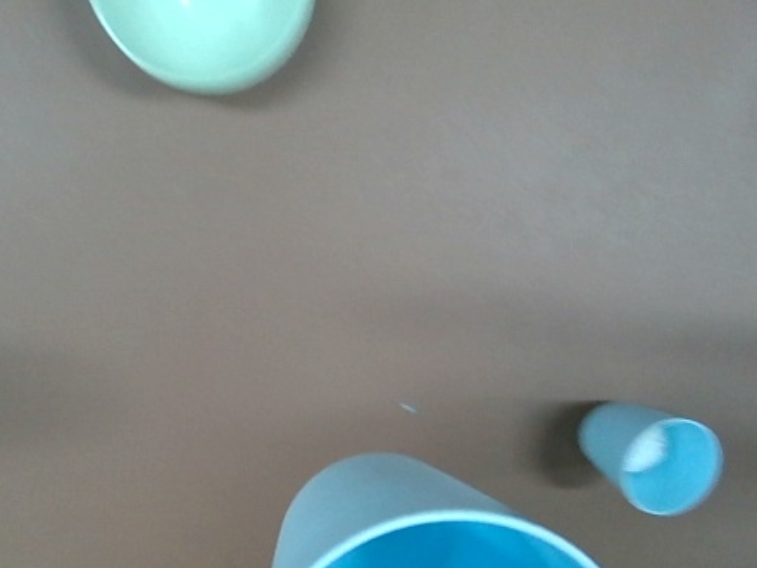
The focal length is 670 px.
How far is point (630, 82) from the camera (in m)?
0.498
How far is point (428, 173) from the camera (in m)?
0.495
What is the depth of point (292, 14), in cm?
41.3
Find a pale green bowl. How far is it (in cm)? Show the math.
Position in the image: (207, 28)
Opposite edges: (106, 28), (306, 28)
Span in the image = 306 − 106 = 200 px
Actual span ≈ 12.1 cm
Depth = focal length × actual span / span in the image = 670 × 12.1 / 200 = 40.5 cm
